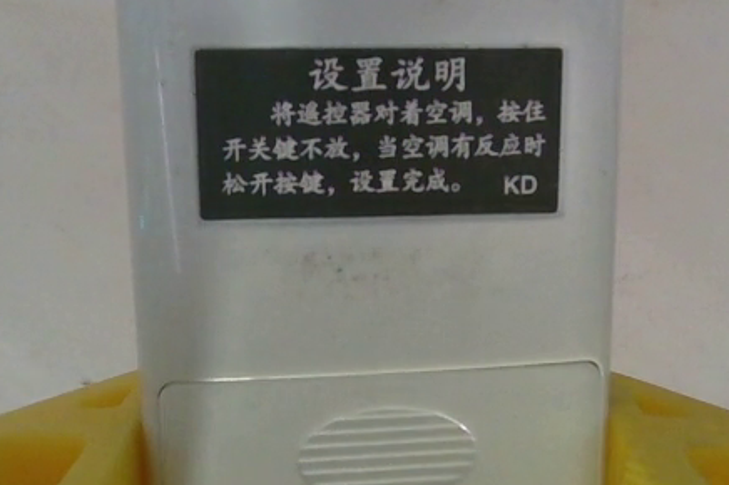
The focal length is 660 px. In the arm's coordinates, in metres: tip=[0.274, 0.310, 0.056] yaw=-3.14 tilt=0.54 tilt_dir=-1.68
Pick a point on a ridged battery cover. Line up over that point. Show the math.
Ridged battery cover: pixel (387, 454)
Where the gripper would land: (384, 403)
Gap right in the picture ≈ -0.002 m
Gap up in the picture ≈ 0.001 m
Picture right, in the arm's axes = (cos(yaw), sin(yaw)) = (cos(-3.14), sin(-3.14)) = (-1.000, -0.002)
Picture up, in the arm's axes = (-sin(yaw), cos(yaw)) = (0.002, -1.000)
Move = gap right · picture right + gap up · picture up = -0.002 · (-1.000, -0.002) + 0.001 · (0.002, -1.000) = (0.002, -0.001) m
New position = tip + move = (0.274, 0.310) + (0.002, -0.001) = (0.276, 0.309) m
Length of the move = √(0.002² + (-0.001)²) = 0.002 m
Already lined up (within 0.02 m)? 0.002 < 0.02, so yes
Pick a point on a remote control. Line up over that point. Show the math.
Remote control: pixel (368, 101)
Where the gripper would land: (384, 403)
Gap right in the picture ≈ -0.004 m
Gap up in the picture ≈ 0.039 m
Picture right, in the arm's axes = (cos(yaw), sin(yaw)) = (cos(-3.14), sin(-3.14)) = (-1.000, -0.002)
Picture up, in the arm's axes = (-sin(yaw), cos(yaw)) = (0.002, -1.000)
Move = gap right · picture right + gap up · picture up = -0.004 · (-1.000, -0.002) + 0.039 · (0.002, -1.000) = (0.004, -0.039) m
New position = tip + move = (0.274, 0.310) + (0.004, -0.039) = (0.278, 0.271) m
Length of the move = √(0.004² + (-0.039)²) = 0.039 m
Already lined up (within 0.02 m)? 0.039 ≥ 0.02, so no
